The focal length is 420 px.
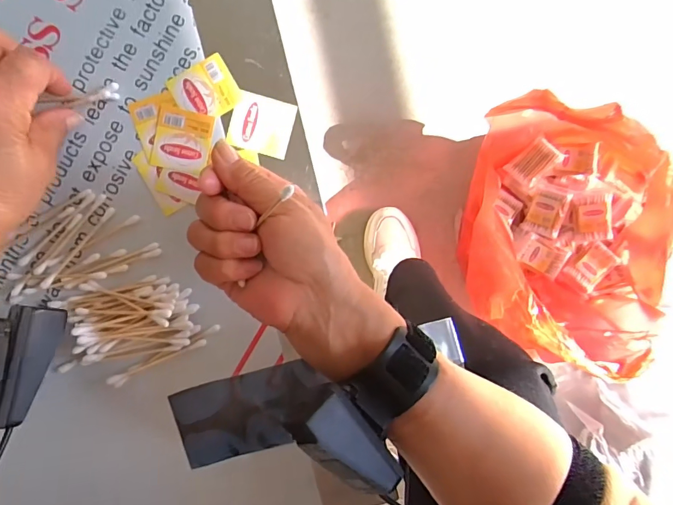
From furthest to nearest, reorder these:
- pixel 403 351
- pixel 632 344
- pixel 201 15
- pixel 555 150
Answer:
pixel 555 150, pixel 632 344, pixel 201 15, pixel 403 351

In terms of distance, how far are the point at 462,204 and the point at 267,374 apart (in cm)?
54.2

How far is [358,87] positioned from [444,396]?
0.64 metres

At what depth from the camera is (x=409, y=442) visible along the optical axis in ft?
0.80

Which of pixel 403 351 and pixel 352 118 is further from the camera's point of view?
pixel 352 118

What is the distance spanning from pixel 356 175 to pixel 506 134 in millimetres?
259

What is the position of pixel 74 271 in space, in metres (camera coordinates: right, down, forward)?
(-0.188, 0.014, 0.300)

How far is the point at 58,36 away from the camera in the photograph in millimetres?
294

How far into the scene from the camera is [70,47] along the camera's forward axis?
294mm

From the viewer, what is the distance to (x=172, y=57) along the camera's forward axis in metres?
0.30

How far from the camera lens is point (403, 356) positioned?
229 mm

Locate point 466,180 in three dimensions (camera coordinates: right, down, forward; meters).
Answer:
(0.231, -0.128, 0.743)

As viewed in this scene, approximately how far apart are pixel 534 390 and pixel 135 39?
0.37m

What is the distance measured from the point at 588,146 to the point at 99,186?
705 millimetres

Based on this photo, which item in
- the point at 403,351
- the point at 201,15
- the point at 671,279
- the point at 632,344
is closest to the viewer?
the point at 403,351

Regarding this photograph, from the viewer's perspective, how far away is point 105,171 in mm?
301

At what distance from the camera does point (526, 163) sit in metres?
0.69

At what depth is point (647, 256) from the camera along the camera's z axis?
2.147 ft

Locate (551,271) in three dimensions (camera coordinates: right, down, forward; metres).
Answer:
(0.348, 0.031, 0.677)

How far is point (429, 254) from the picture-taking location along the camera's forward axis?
0.77 metres

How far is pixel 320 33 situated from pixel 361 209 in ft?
1.05

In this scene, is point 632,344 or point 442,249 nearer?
point 632,344

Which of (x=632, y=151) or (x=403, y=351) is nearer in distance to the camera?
(x=403, y=351)
